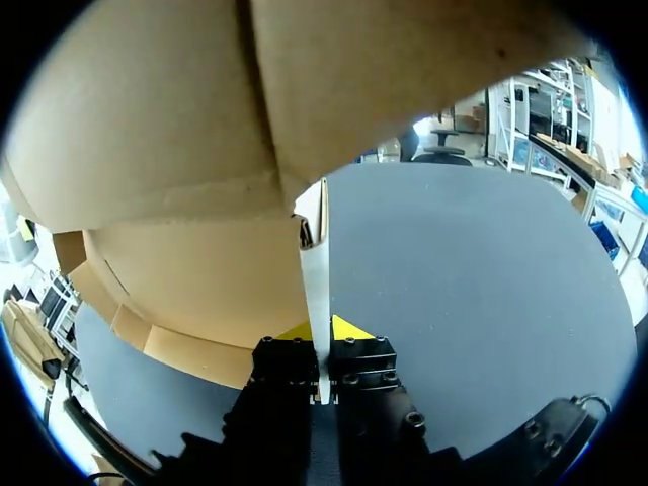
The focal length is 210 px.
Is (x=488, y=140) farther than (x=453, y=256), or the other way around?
(x=488, y=140)

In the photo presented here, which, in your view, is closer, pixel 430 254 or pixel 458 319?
pixel 458 319

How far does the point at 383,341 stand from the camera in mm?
81

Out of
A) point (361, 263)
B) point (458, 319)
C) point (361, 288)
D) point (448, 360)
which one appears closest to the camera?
point (448, 360)

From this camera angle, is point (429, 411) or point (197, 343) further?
point (197, 343)

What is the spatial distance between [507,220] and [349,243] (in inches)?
9.68

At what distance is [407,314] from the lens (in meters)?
0.171

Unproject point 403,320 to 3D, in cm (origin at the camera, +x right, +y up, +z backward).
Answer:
(6.7, -6.6, -16.7)

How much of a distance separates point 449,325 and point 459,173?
35.4cm

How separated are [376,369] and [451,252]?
193 millimetres

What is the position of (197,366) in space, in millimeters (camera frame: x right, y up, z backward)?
(-108, -103, -133)

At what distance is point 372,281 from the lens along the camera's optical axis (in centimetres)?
20.9

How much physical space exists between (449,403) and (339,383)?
11.3 centimetres

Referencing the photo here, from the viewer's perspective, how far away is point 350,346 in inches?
3.08

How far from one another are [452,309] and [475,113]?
3989 millimetres

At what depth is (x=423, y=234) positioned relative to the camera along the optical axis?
0.248 metres

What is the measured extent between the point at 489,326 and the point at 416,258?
110 millimetres

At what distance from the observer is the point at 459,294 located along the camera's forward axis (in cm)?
17.1

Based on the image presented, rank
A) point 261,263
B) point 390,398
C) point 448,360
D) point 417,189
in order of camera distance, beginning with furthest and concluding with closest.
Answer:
point 417,189 > point 448,360 > point 261,263 > point 390,398

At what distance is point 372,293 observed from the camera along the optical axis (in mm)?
198

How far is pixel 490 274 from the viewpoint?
175 mm

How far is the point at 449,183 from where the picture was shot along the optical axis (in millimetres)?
340

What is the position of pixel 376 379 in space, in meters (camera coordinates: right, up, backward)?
(0.018, -0.048, -0.063)
